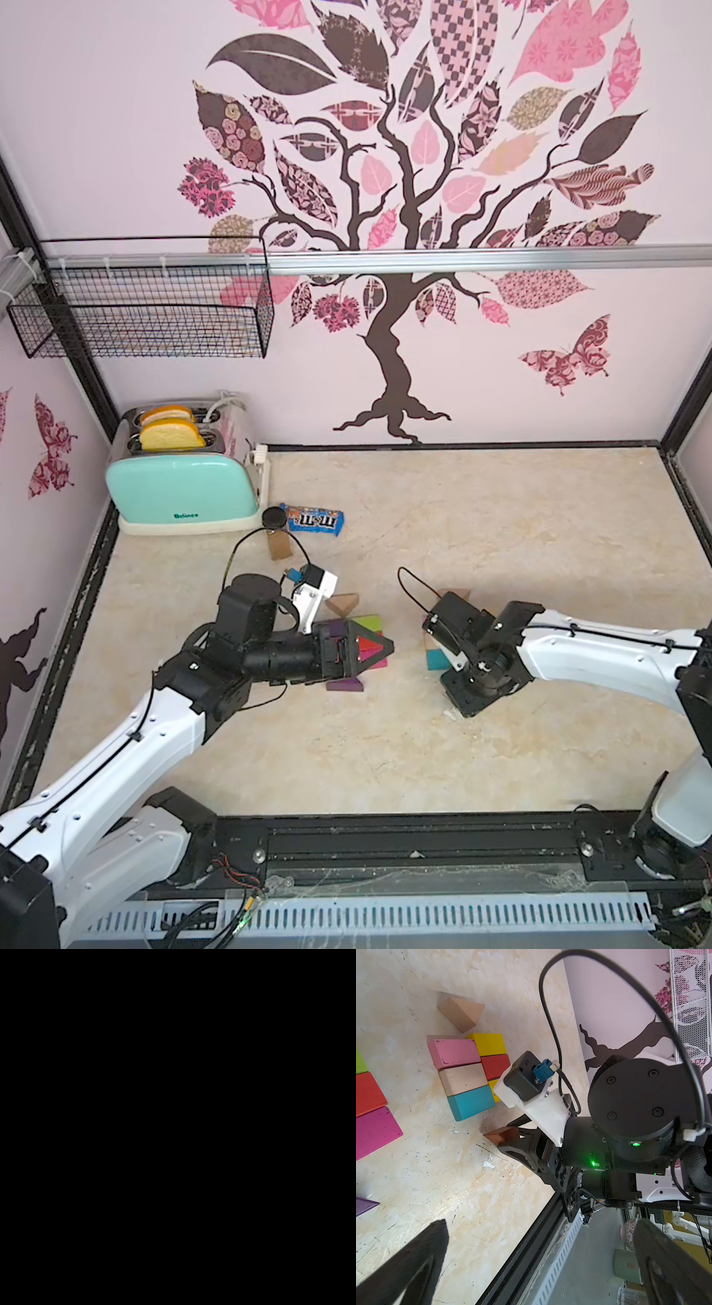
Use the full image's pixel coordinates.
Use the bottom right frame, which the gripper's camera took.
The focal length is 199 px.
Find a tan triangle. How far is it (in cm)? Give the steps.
Location: (463, 1012)
Edge pixels: (451, 1022), (471, 1001)
Size in pixels = sqrt((471 - 451)^2 + (1022 - 1001)^2) = 29 px
True size ≈ 3.6 cm
Depth = focal length * true size / size in pixels = 199 * 3.6 / 29 = 24.7 cm
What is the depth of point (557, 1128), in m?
0.22
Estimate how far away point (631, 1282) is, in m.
0.76
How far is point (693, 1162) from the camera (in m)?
0.17
